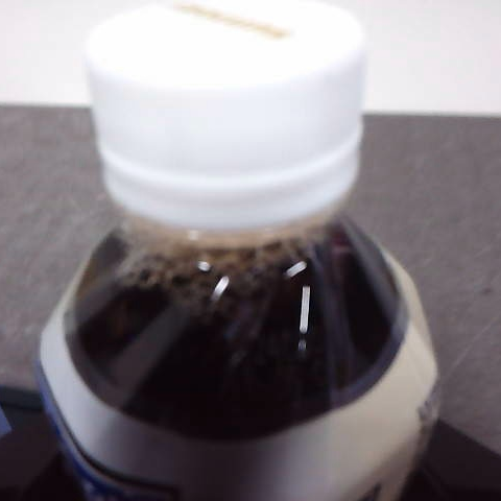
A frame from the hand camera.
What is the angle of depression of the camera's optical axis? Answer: Around 42°.
